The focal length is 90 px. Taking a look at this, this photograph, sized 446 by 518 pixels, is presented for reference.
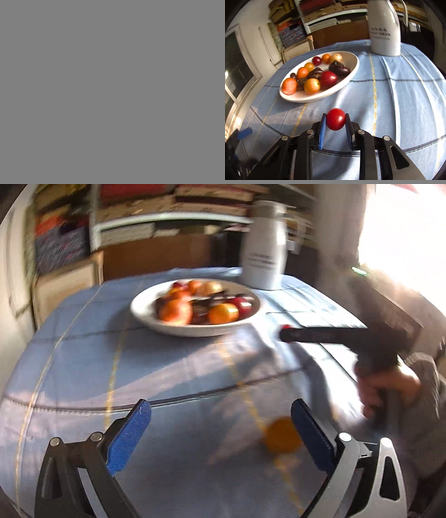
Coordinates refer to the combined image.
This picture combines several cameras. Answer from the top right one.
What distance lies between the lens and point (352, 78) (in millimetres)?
220

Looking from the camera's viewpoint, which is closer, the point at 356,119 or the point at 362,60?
the point at 356,119

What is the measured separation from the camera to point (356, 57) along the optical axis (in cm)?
22.6

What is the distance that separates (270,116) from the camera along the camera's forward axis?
8.07 inches

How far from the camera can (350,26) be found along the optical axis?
31.23 inches

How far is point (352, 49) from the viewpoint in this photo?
368mm

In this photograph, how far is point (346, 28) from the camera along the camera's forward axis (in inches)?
32.44

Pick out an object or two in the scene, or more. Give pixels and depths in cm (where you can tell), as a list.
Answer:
- white oval bowl [353, 69]
- tall white jug [383, 26]
- small red fruit [335, 119]: 10.8 cm

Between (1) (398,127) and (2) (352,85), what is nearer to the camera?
(1) (398,127)

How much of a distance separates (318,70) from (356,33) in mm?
977

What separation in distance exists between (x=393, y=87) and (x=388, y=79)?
0.029m

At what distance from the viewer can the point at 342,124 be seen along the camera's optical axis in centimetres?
11.1

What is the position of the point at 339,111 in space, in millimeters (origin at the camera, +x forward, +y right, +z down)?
(116, 5, 23)

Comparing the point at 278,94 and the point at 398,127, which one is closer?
the point at 398,127

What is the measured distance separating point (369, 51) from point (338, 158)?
387mm

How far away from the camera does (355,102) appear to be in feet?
0.548

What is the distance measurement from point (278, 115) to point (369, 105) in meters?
0.234

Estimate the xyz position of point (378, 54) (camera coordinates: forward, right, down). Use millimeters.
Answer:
(288, 170, -162)
